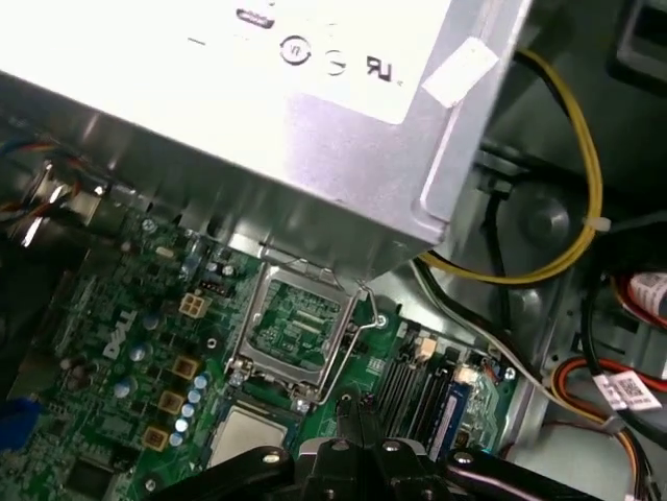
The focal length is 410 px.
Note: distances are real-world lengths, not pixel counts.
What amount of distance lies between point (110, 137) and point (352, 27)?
0.217 ft

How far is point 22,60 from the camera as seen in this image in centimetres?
8.1

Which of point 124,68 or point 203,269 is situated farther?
point 203,269

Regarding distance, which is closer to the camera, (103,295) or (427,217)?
(427,217)

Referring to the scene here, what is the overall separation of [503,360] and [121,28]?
208 millimetres

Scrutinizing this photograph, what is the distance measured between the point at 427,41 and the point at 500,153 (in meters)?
0.170

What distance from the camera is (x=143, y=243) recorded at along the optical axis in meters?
0.219

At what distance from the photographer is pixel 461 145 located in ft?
0.266

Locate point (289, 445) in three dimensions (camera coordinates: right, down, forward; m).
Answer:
(-0.022, 0.094, 0.203)

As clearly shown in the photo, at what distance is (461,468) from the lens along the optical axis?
10.1 cm

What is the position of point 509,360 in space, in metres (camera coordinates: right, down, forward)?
(0.090, 0.054, 0.210)

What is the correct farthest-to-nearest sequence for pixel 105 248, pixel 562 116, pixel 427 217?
pixel 105 248 > pixel 562 116 > pixel 427 217

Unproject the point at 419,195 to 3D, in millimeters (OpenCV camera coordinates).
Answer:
(16, -11, 80)

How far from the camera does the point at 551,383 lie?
0.635 feet

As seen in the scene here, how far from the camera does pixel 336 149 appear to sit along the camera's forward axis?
81mm

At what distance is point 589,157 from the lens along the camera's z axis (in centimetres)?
15.0

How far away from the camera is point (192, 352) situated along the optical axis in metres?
0.212

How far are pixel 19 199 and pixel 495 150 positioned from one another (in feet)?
0.780

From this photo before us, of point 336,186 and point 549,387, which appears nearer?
point 336,186

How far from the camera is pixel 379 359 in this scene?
0.213 metres

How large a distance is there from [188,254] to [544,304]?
0.647 ft

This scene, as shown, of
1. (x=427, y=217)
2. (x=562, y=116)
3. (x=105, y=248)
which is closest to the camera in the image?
(x=427, y=217)

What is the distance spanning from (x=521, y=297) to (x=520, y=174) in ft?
0.231
